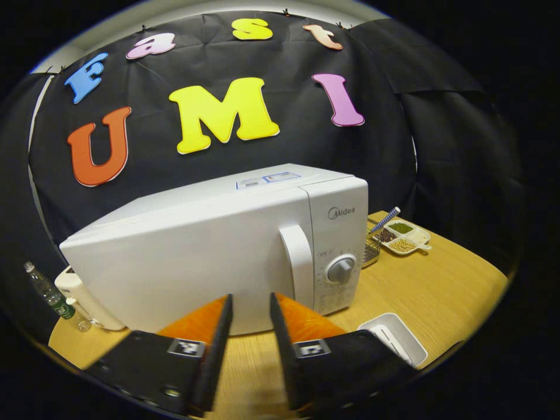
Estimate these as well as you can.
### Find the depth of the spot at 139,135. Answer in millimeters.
433

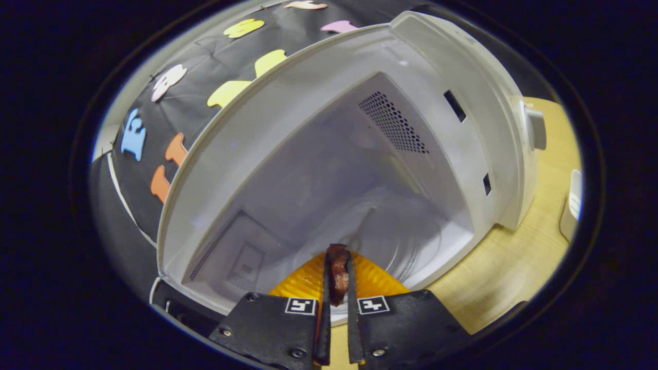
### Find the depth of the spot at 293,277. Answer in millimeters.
92

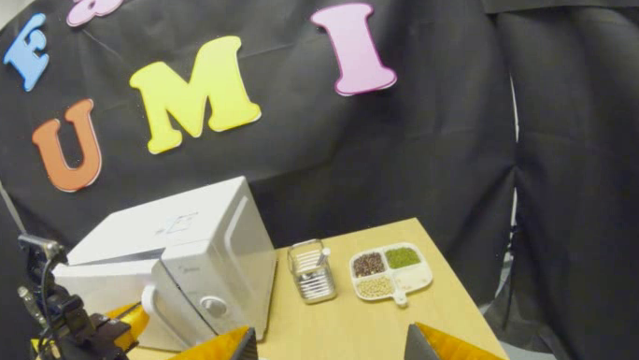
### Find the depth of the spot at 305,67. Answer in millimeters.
769

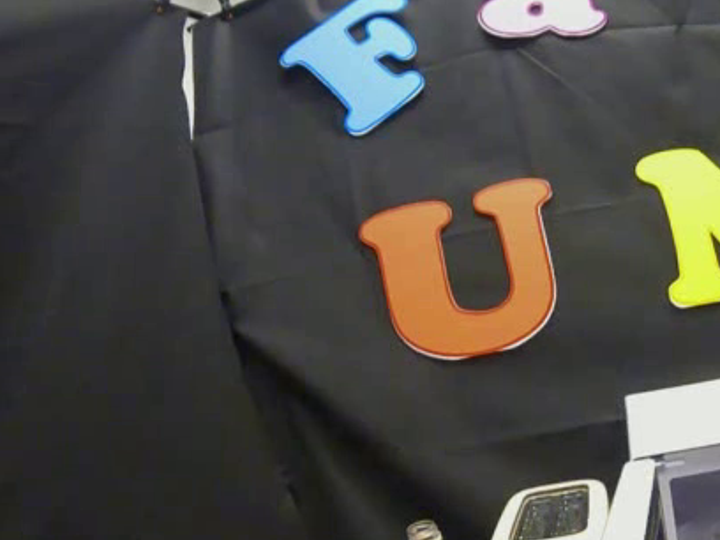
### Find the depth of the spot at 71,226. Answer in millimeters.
798

